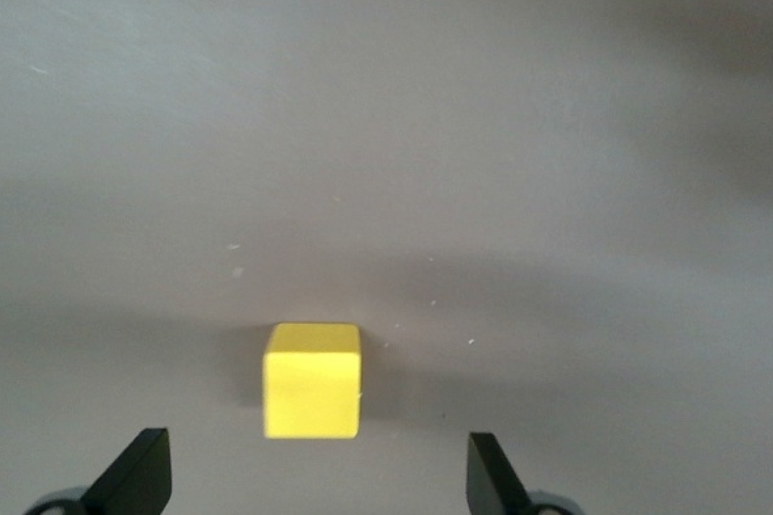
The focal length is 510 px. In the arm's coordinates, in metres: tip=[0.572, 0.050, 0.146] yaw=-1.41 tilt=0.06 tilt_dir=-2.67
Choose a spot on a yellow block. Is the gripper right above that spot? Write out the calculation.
Yellow block: pixel (311, 359)
Where the gripper would land: (332, 318)
Offset right in the picture ≈ -0.010 m
Offset up in the picture ≈ -0.008 m
Picture right, in the arm's axes = (cos(yaw), sin(yaw)) = (cos(-1.41), sin(-1.41)) = (0.160, -0.987)
Picture up, in the arm's axes = (-sin(yaw), cos(yaw)) = (0.987, 0.160)
Move = offset right × picture right + offset up × picture up = -0.010 × (0.160, -0.987) + (-0.008) × (0.987, 0.160) = (-0.009, 0.009) m
New position = tip + move = (0.572, 0.050) + (-0.009, 0.009) = (0.563, 0.059) m
Length of the move = √((-0.009)² + 0.009²) = 0.013 m
Lined up (within 0.02 m)? 0.013 < 0.02, so yes
